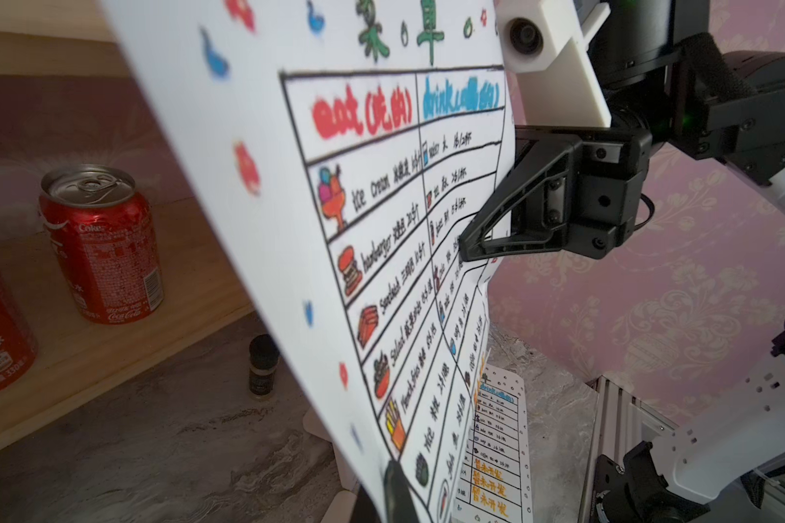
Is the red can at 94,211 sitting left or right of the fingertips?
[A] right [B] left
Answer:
B
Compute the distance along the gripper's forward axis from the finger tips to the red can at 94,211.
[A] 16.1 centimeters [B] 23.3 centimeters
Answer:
A
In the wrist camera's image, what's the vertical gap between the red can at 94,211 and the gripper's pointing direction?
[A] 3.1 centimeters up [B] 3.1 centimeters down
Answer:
A
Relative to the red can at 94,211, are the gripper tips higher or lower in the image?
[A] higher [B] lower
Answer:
B
